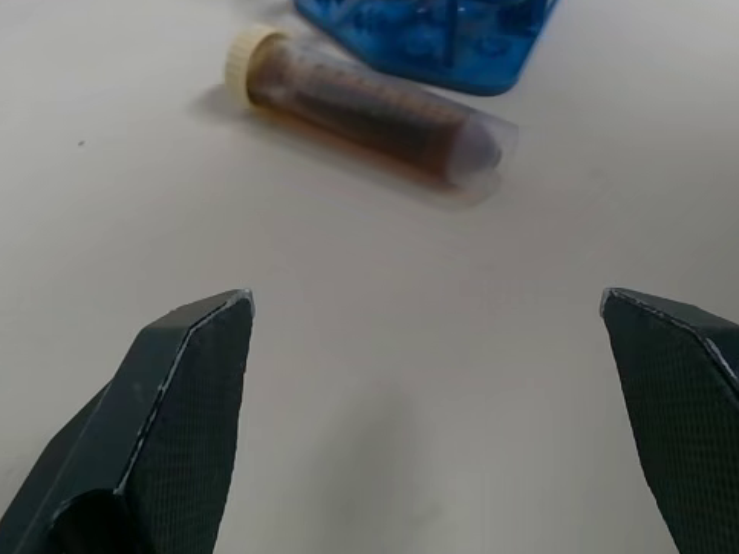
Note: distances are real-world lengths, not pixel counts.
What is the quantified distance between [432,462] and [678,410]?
0.268ft

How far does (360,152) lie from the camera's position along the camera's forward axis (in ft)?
0.78

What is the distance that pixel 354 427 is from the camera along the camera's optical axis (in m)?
0.16

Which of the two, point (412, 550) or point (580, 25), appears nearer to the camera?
point (412, 550)

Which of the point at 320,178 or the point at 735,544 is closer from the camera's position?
the point at 735,544

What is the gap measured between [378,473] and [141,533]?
9.5 cm

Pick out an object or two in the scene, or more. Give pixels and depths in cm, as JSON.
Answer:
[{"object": "brown tube", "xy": [367, 121], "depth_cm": 22.1}]

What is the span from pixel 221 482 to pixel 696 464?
6.3cm

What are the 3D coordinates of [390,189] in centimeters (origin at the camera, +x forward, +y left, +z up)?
(22.3, -0.8, 3.3)

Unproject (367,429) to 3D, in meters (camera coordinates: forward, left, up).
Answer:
(0.156, 0.000, -0.039)

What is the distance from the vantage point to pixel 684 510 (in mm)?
78

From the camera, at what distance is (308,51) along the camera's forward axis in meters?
0.24

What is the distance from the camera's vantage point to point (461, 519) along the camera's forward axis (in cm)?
14.2

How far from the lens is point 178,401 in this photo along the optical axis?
69mm

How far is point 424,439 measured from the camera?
0.508ft

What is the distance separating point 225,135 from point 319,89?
47 mm

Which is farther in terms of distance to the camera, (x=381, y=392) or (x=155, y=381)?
(x=381, y=392)

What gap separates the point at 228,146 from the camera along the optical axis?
24.3 centimetres
